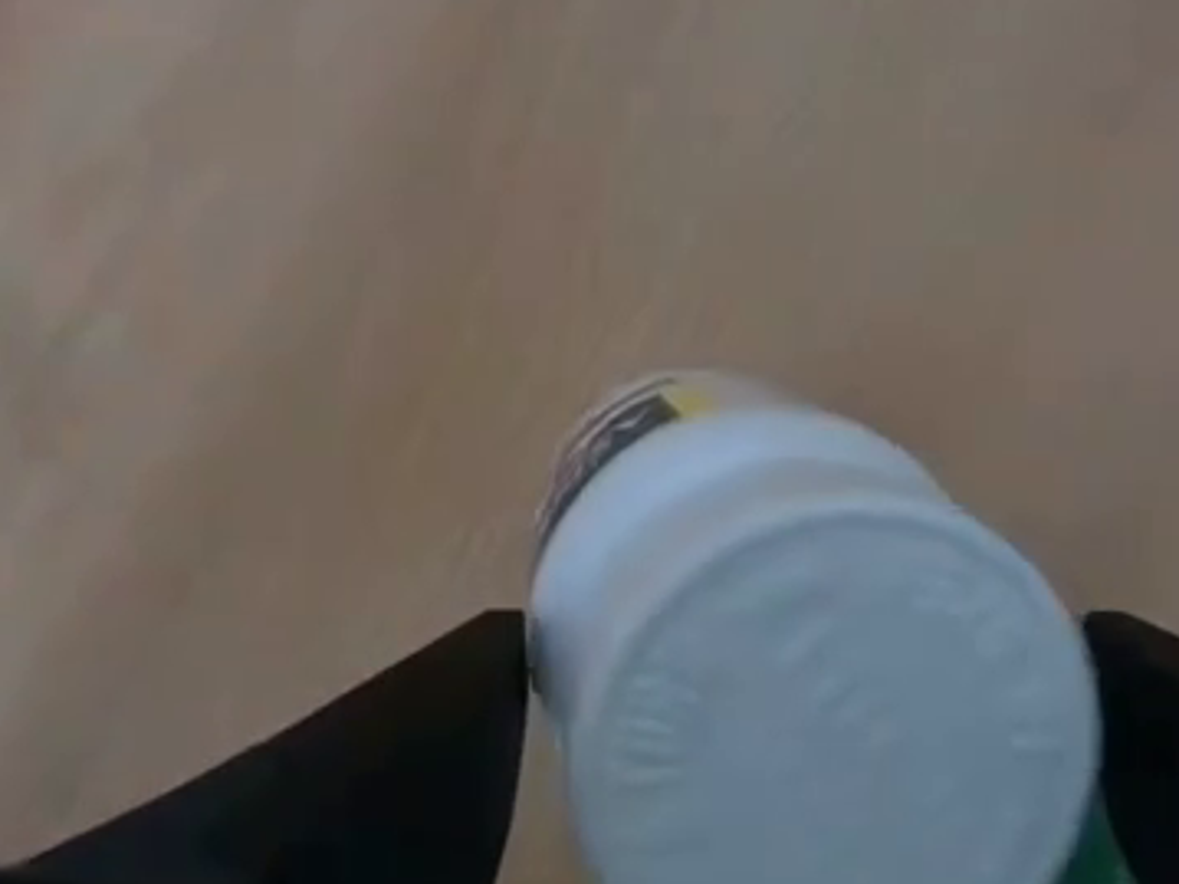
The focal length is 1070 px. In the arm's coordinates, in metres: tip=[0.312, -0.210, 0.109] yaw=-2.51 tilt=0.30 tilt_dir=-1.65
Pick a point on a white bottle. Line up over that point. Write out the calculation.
White bottle: at (812, 652)
Spot straight below the gripper: (818, 666)
Gap right in the image: about -0.009 m
Gap up in the image: about 0.009 m
Image right, in the arm's axes = (cos(yaw), sin(yaw)) = (cos(-2.51), sin(-2.51)) = (-0.807, -0.590)
Image up, in the arm's axes = (-sin(yaw), cos(yaw)) = (0.590, -0.807)
Move = gap right * image right + gap up * image up = -0.009 * (-0.807, -0.590) + 0.009 * (0.590, -0.807) = (0.013, -0.002) m
Goal = tip + move = (0.312, -0.210) + (0.013, -0.002) = (0.325, -0.212) m
Length of the move = sqrt(0.013^2 + (-0.002)^2) = 0.013 m
Lined up before moving (within 0.02 m)? 0.013 < 0.02, so yes
